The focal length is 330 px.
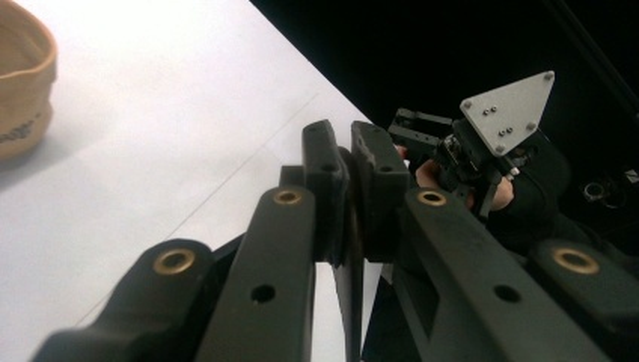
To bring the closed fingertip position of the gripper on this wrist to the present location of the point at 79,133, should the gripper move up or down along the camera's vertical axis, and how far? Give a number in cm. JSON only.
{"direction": "up", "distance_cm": 3.2}

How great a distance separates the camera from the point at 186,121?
0.321 meters

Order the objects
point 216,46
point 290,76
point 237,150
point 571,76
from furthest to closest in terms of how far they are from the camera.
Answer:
point 571,76 > point 290,76 > point 216,46 > point 237,150

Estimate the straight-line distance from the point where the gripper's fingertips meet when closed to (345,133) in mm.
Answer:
406

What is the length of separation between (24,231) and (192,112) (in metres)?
0.175

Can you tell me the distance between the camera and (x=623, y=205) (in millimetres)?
1206

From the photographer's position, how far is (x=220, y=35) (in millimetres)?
433

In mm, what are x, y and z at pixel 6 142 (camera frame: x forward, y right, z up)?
(191, -184, 23)

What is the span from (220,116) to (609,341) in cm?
35.3

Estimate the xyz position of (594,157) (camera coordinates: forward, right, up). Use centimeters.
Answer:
(113.9, 96.5, 8.3)

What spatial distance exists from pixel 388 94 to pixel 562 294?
1203mm

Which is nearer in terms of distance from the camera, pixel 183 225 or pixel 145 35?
pixel 183 225

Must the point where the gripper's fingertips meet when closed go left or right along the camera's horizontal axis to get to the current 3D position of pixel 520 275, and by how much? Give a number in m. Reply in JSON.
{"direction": "right", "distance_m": 0.031}

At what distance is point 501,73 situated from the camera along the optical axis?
1.058 metres

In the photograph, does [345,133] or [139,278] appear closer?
[139,278]

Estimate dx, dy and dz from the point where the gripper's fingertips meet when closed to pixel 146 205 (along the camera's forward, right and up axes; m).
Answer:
(0.145, -0.139, -0.024)

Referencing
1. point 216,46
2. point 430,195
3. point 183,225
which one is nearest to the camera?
point 430,195

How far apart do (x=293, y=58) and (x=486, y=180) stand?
1.182 feet

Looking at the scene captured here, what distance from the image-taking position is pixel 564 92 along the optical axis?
1.040m

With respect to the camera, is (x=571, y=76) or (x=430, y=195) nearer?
(x=430, y=195)

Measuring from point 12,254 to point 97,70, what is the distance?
17.3 cm

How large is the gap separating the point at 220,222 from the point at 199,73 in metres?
0.185

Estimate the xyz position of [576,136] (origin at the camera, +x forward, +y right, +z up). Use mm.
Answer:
(1112, 880, 153)

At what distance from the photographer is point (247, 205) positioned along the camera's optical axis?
1.032 ft

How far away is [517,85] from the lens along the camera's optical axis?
260mm

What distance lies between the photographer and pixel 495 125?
0.837 ft

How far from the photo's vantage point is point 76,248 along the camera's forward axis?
0.209 m
